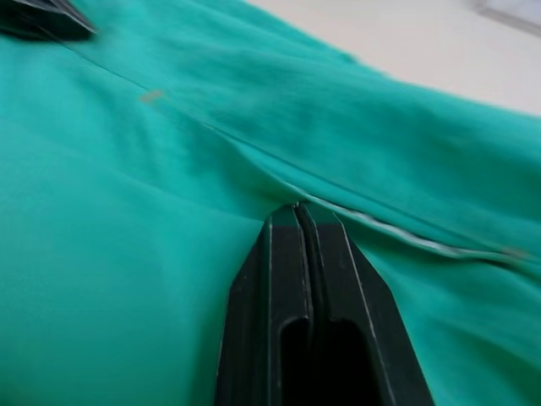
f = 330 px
- closer to camera: the spot at (515,281) or the spot at (120,116)?
- The spot at (515,281), I think.
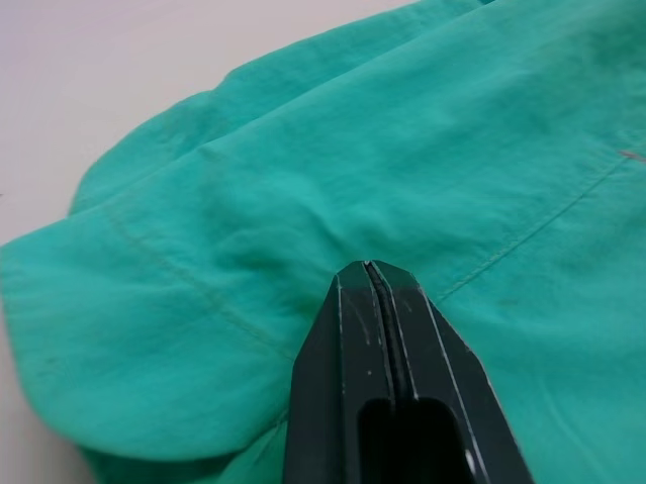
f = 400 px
- closer to camera: the spot at (447,83) or the spot at (517,275)?
- The spot at (517,275), I think.
